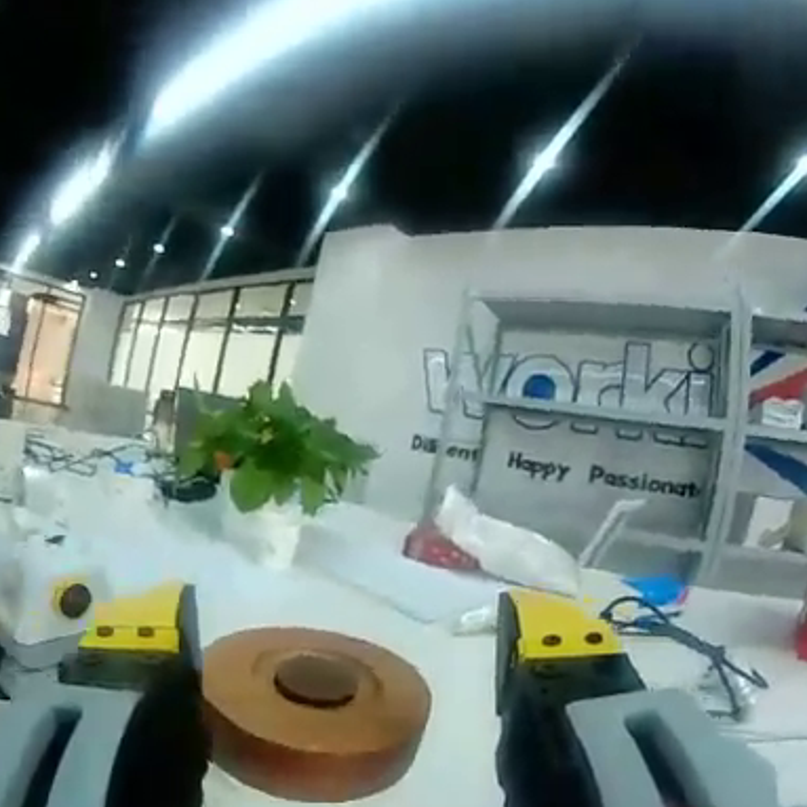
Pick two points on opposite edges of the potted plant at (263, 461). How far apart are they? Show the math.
True size ~ 29.1 cm
Opposite edges: (208, 416), (319, 506)
Apparent size = sqrt((319 - 208)**2 + (506 - 416)**2) = 143 px
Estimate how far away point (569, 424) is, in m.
2.570
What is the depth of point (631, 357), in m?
2.435
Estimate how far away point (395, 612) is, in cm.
56.5
